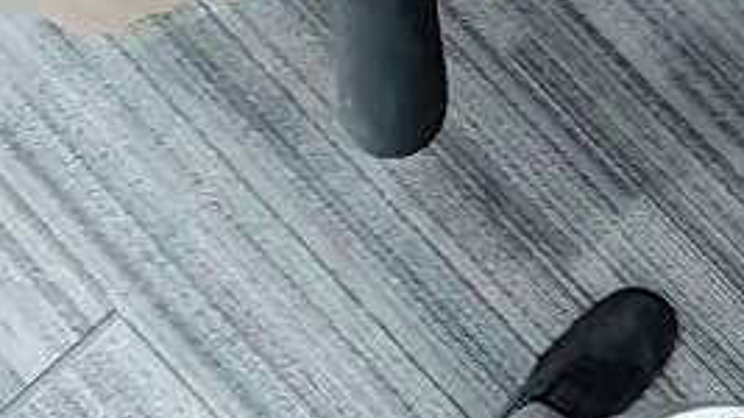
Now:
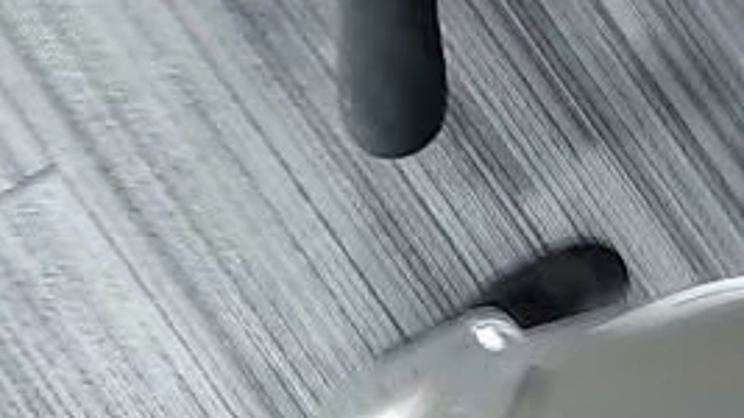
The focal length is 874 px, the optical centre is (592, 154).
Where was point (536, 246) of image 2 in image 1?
[589, 309]
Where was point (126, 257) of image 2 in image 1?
[197, 389]
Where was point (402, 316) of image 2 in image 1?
[468, 403]
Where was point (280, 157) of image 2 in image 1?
[327, 265]
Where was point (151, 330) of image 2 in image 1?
out of view
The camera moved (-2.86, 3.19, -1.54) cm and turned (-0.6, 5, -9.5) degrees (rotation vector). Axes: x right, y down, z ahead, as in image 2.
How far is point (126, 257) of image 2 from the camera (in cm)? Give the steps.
Same point in image 1: (197, 389)
Lens distortion: small
With the camera's turn undone = (197, 389) rotated by (0.6, -5, 9.5) degrees = (68, 312)
Shift in x = 68 − 126 = -58 px
Pixels from centre = 68 − 592 = -524 px
Depth = (focal length × move right − pixels from centre × move ahead) ÷ shift = (874 × (-2.86) − (-524) × (-1.54)) ÷ (-58) = (-2499.64 − 806.96) ÷ (-58) = -3306.6 ÷ (-58) = 57.0 cm
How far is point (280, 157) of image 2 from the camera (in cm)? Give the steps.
Same point in image 1: (327, 265)
Lens distortion: small
With the camera's turn undone = (327, 265) rotated by (0.6, -5, 9.5) degrees = (227, 206)
Shift in x = 227 − 280 = -53 px
Pixels from centre = 227 − 592 = -365 px
Depth = (focal length × move right − pixels from centre × move ahead) ÷ shift = (874 × (-2.86) − (-365) × (-1.54)) ÷ (-53) = (-2499.64 − 562.1) ÷ (-53) = -3061.74 ÷ (-53) = 57.8 cm
